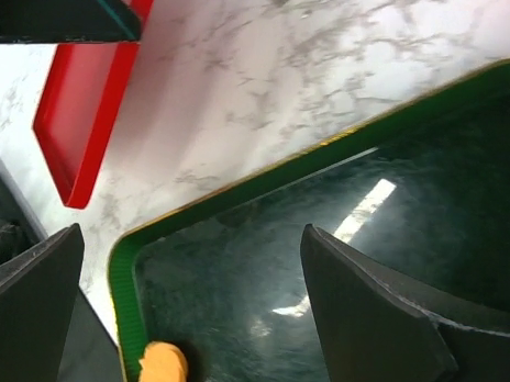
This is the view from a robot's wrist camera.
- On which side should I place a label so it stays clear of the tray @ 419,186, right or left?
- left
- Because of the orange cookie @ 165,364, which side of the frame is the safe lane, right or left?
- right
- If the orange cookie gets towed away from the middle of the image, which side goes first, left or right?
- left
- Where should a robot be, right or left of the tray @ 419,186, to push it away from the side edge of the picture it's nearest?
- right
